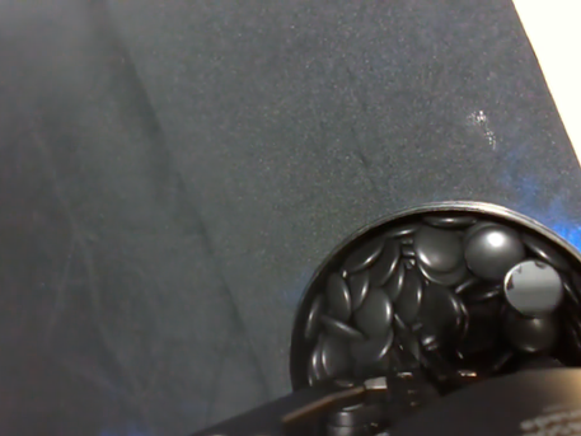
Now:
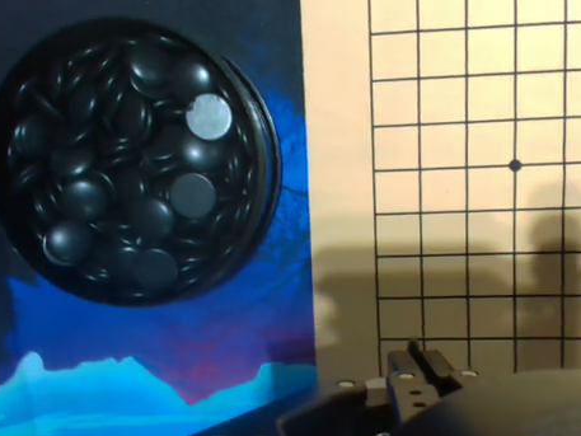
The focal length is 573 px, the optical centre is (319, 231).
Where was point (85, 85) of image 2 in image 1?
[375, 295]
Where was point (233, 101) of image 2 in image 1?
[554, 258]
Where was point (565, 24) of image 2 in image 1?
out of view
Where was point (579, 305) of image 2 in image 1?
out of view
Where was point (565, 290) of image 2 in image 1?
out of view
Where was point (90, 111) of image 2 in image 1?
[388, 319]
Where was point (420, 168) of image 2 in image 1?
out of view
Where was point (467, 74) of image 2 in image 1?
out of view
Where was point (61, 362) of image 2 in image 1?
out of view
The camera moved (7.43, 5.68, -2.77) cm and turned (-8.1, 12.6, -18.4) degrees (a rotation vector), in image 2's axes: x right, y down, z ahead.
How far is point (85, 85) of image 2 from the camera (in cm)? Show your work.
Match in image 1: (375, 295)
Lens distortion: small
Corrected for the turn = (375, 295) rotated by (8.1, -12.6, 18.4) degrees = (240, 209)
Disparity in x = 240 - 85 = 155 px
Pixels from centre = 240 - 319 = -79 px
Depth = (focal length * move right - pixels from centre * move ahead) / disparity = (573 * 7.43 - (-79) * (-2.77)) / 155 = (4257.39 - 218.83) / 155 = 4038.56 / 155 = 26.1 cm
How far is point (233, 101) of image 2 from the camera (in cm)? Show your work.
Match in image 1: (554, 258)
Lens distortion: small
Corrected for the turn = (554, 258) rotated by (8.1, -12.6, 18.4) degrees = (412, 228)
Disparity in x = 412 - 233 = 179 px
Pixels from centre = 412 - 319 = 93 px
Depth = (focal length * move right - pixels from centre * move ahead) / disparity = (573 * 7.43 - 93 * (-2.77)) / 179 = (4257.39 - (-257.61)) / 179 = 4515 / 179 = 25.2 cm
